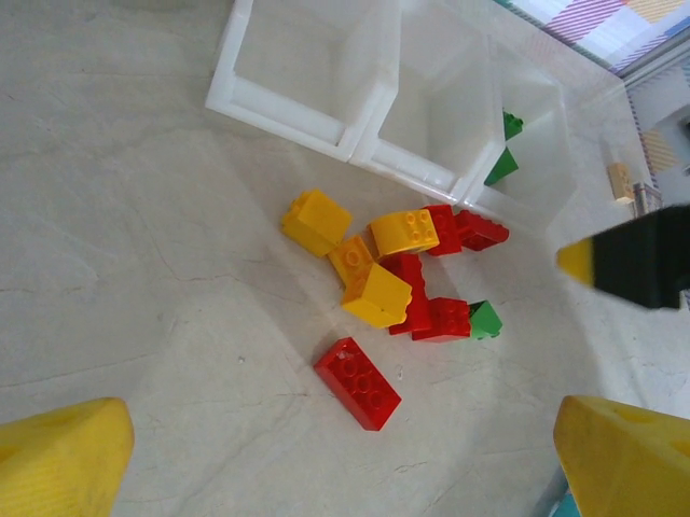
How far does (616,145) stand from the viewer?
0.703 m

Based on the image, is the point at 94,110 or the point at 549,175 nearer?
the point at 94,110

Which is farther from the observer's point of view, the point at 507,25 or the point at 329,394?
the point at 507,25

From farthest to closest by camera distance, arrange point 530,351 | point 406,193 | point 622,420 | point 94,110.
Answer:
1. point 530,351
2. point 406,193
3. point 94,110
4. point 622,420

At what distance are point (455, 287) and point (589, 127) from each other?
45.0 cm

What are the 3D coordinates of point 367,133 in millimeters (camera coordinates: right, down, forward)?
(23, -103, 342)

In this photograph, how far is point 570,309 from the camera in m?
0.503

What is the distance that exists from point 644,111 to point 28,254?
1.008m

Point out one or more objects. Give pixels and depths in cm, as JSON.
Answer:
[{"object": "flat red brick", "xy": [357, 382], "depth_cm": 30.7}]

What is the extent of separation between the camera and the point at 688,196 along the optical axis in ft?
2.424

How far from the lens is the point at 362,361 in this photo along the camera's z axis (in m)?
0.313

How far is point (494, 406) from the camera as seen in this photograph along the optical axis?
1.303ft

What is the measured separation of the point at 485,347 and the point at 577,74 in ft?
1.831

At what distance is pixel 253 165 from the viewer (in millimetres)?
338

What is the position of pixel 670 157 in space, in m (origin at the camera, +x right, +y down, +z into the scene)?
(0.611, -0.189, 0.772)

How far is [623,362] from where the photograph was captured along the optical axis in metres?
0.530

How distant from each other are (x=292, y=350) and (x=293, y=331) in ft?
0.047

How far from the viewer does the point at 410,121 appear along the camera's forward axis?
1.477ft
